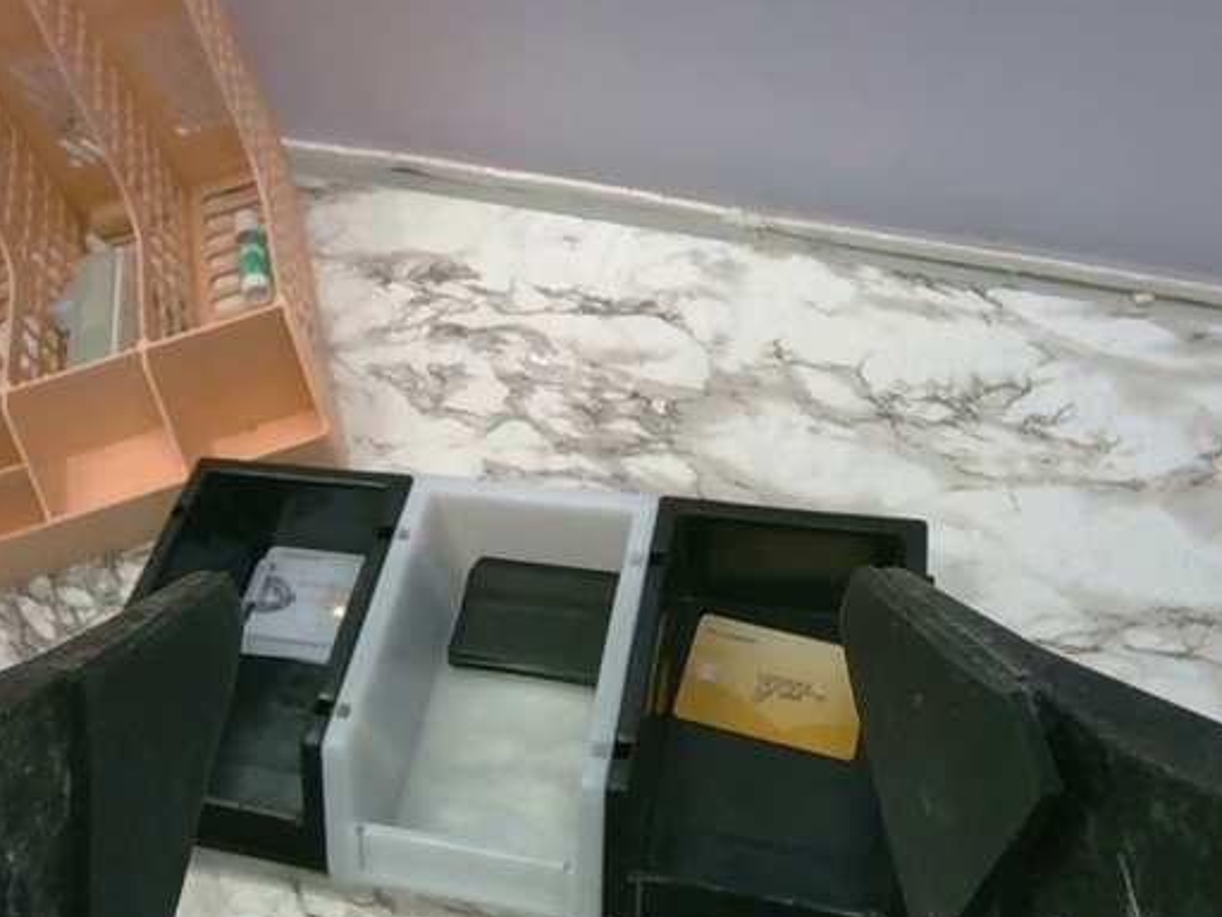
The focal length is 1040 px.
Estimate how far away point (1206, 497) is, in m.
0.53
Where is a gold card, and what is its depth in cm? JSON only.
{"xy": [769, 679], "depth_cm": 49.7}
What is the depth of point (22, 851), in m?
0.09
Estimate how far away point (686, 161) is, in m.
0.70
